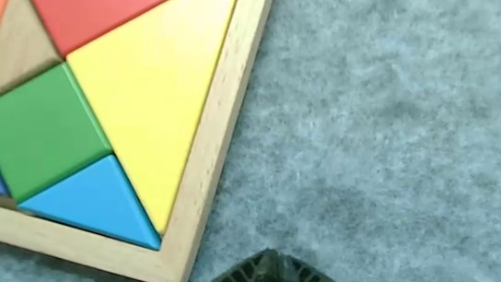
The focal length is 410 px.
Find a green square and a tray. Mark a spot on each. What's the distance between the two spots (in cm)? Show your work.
Green square: pixel (46, 129), depth ≈ 12.9 cm
Tray: pixel (224, 152), depth ≈ 13.3 cm
Offset across the image ≈ 5.4 cm
Depth offset = 13.3 − 12.9 = 0.4 cm
Total distance = √(offset across the image² + depth offset²) = √(5.4² + 0.4²) = 5.4 cm
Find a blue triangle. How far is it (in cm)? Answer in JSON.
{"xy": [87, 201], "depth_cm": 12.6}
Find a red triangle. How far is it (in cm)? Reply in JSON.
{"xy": [101, 0], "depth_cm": 13.5}
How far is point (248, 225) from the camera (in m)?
0.133
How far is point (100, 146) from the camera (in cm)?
12.8
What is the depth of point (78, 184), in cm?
12.7
